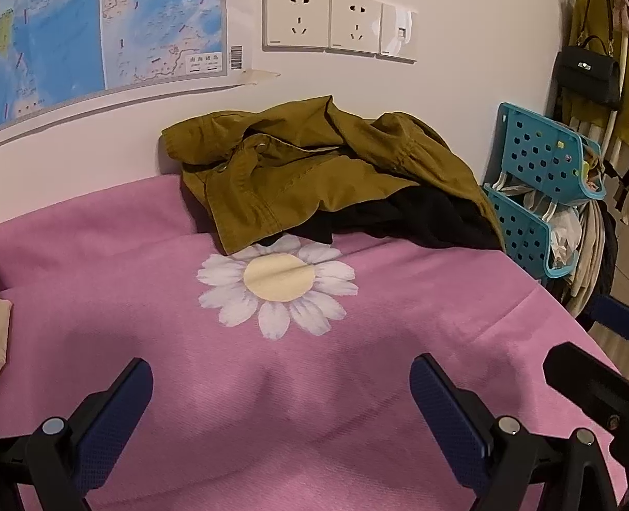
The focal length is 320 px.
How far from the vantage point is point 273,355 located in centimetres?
22.1

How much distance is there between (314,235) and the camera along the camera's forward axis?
0.336m

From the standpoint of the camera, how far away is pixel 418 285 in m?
0.294

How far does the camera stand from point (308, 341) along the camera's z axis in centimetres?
23.5

